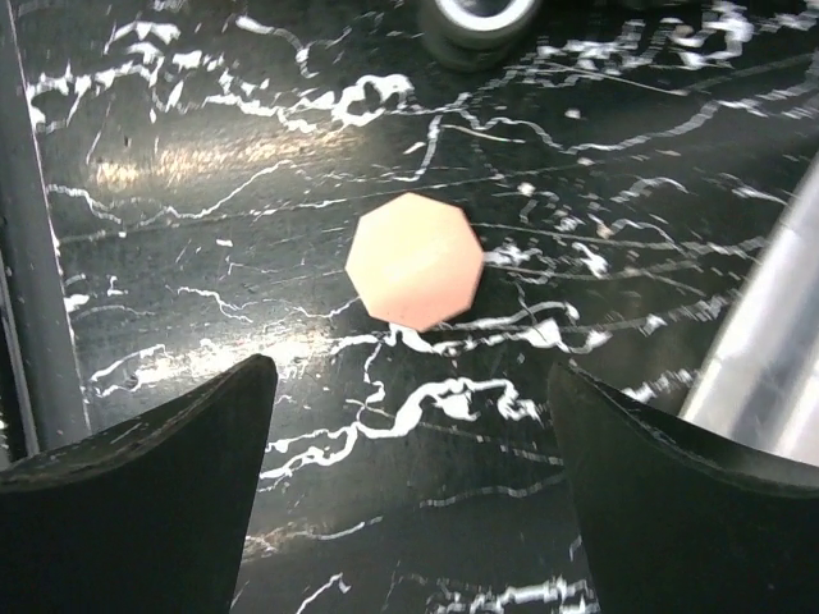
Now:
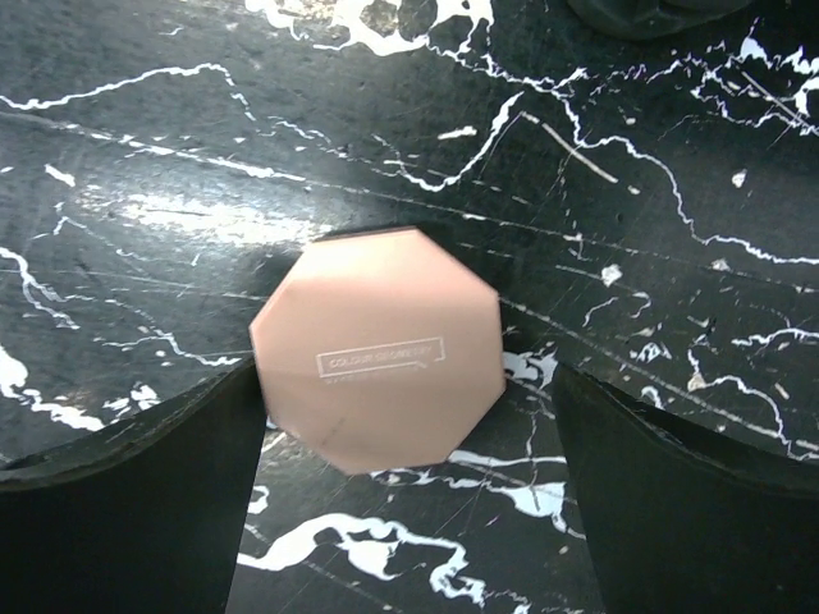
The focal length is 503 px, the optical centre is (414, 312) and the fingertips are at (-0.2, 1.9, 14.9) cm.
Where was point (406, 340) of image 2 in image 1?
[424, 246]
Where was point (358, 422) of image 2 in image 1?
[416, 299]
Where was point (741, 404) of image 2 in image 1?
[639, 235]
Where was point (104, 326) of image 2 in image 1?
[265, 315]
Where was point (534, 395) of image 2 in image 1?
[512, 271]
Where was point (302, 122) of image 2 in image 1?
[335, 171]
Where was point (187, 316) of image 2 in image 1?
[307, 294]
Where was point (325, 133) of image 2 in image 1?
[348, 172]
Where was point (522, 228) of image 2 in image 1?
[467, 182]
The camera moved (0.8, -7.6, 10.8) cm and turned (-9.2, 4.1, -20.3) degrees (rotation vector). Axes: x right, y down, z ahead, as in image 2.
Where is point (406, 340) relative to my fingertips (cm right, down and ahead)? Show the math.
Same point in image 1: (424, 246)
Lens distortion: small
Corrected for the turn = (424, 246) rotated by (9.2, -4.1, 20.3) degrees = (426, 165)
Parallax in y = 165 - 340 = -175 px
Pixels from centre = 165 - 312 = -147 px
Depth = (focal length * move down - pixels from centre * move ahead) / parallax = (503 * (-7.6) - (-147) * 10.8) / (-175) = (-3822.8 - (-1587.6)) / (-175) = -2235.2 / (-175) = 12.8 cm
Right of the camera = (x - centre x) * depth / focal length = (406 - 414) * 12.8 / 503 = -0.2 cm
Down from the camera = (y - centre y) * depth / focal length = (340 - 312) * 12.8 / 503 = 0.7 cm
From the fingertips = (right, down, depth) - fingertips = (-0.2, 0.7, 12.8) - (-0.2, 1.9, 14.9) = (0.0, -1.2, -2.1) cm
Between the fingers? no
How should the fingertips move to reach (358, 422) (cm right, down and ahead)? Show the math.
Same point in image 1: (416, 299)
Lens distortion: small
Corrected for the turn = (416, 299) rotated by (9.2, -4.1, 20.3) degrees = (399, 214)
Parallax in y = 214 - 422 = -208 px
Pixels from centre = 214 - 312 = -98 px
Depth = (focal length * move down - pixels from centre * move ahead) / parallax = (503 * (-7.6) - (-98) * 10.8) / (-208) = (-3822.8 - (-1058.4)) / (-208) = -2764.4 / (-208) = 13.3 cm
Right of the camera = (x - centre x) * depth / focal length = (358 - 414) * 13.3 / 503 = -1.5 cm
Down from the camera = (y - centre y) * depth / focal length = (422 - 312) * 13.3 / 503 = 2.9 cm
From the fingertips = (right, down, depth) - fingertips = (-1.5, 2.9, 13.3) - (-0.2, 1.9, 14.9) = (-1.3, 1.0, -1.6) cm
Between the fingers? yes
